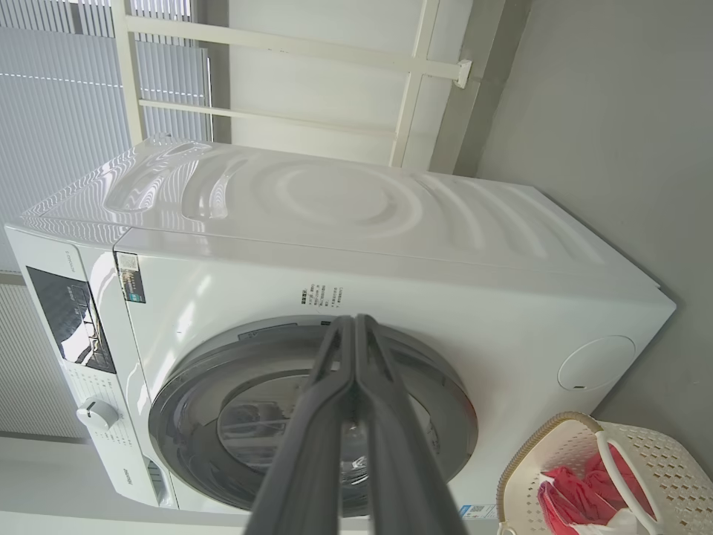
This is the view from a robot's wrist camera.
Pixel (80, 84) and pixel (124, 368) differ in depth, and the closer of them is pixel (124, 368).
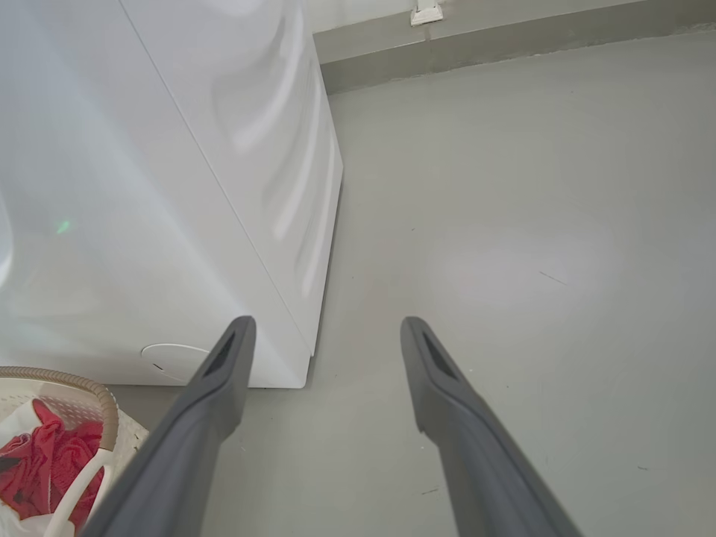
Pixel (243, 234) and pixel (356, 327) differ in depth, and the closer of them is pixel (243, 234).
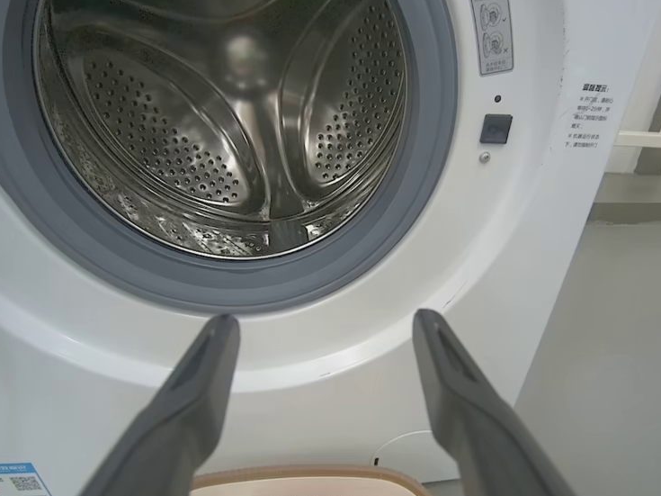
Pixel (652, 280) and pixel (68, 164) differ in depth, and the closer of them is pixel (68, 164).
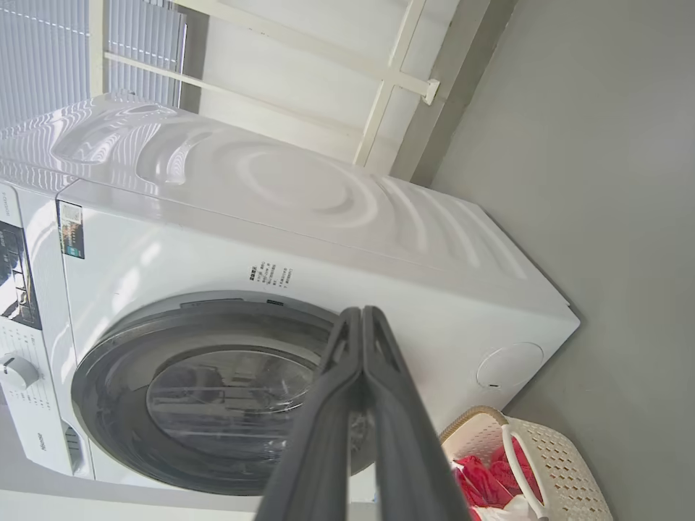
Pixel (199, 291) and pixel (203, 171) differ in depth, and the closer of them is pixel (199, 291).
